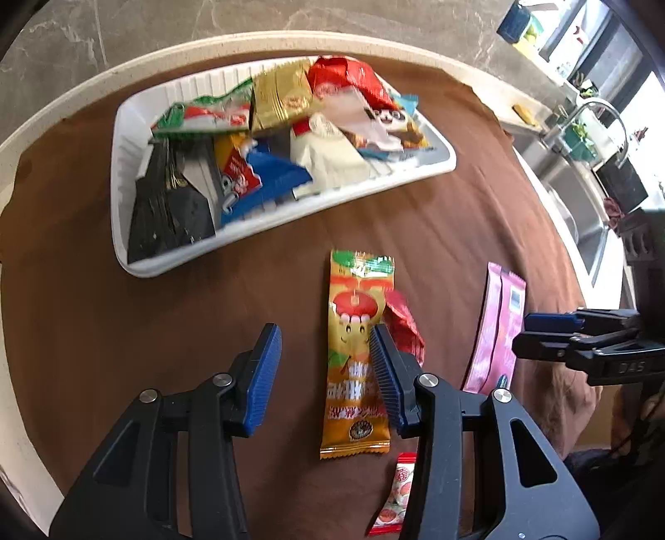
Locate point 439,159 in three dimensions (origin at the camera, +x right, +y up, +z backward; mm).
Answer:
(101, 95, -196)

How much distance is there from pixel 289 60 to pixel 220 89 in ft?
0.263

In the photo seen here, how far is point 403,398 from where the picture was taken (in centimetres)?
6.9

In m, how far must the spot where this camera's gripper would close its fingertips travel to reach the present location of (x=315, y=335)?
0.011

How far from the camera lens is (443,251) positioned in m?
0.184

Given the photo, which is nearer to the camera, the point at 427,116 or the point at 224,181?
the point at 224,181

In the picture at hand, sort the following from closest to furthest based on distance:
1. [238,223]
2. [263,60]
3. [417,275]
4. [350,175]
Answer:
[238,223]
[350,175]
[417,275]
[263,60]

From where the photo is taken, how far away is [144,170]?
113mm

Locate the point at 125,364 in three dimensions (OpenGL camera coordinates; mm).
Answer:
(-114, -56, -106)

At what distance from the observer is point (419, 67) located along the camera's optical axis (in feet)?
0.948

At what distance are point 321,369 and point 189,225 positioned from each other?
103mm

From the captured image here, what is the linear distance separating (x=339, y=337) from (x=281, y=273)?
5.0cm

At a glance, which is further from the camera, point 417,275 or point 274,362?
point 417,275

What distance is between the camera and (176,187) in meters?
0.113

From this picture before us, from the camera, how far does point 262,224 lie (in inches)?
5.12

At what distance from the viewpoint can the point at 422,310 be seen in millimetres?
160

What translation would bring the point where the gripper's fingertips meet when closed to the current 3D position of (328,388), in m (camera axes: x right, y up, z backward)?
(0.002, -0.030, 0.005)

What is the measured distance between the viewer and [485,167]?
254 millimetres

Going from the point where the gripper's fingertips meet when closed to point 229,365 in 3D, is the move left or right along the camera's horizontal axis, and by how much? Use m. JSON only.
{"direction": "left", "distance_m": 0.051}

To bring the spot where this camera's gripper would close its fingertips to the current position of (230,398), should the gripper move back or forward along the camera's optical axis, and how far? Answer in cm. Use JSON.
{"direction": "back", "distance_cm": 6.0}

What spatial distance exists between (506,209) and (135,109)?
1.302 feet

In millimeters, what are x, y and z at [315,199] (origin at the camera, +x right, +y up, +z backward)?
(-5, 38, -141)

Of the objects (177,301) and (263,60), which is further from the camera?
(263,60)

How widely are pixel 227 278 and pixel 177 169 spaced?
70mm

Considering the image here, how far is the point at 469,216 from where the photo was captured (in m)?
0.209

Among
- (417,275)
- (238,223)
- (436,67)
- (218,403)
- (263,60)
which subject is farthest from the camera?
(436,67)

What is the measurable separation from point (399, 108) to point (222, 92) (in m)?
0.171
